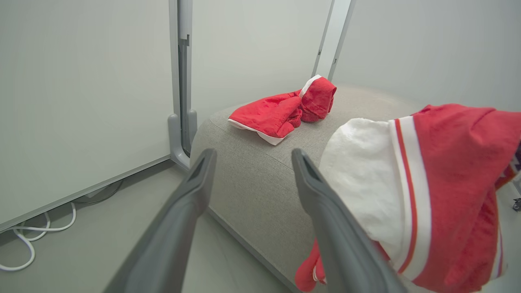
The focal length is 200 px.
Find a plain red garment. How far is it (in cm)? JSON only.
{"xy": [270, 116], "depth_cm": 38.5}
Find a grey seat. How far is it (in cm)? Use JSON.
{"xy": [255, 208], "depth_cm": 39.3}
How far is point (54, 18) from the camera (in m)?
0.37
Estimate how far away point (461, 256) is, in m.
0.13
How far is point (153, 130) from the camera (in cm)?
66.1
